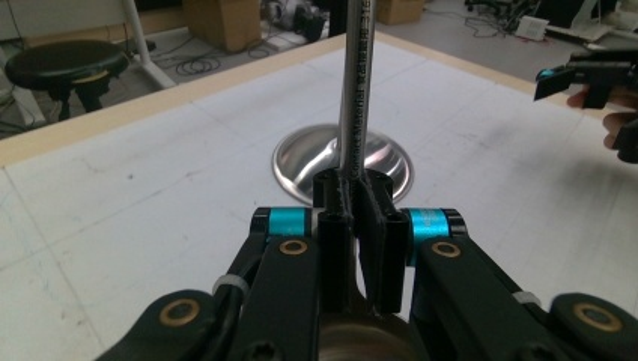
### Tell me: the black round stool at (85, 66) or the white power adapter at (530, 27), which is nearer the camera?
The black round stool.

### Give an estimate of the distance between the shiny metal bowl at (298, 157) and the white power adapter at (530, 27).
Best guess: 3200 mm.

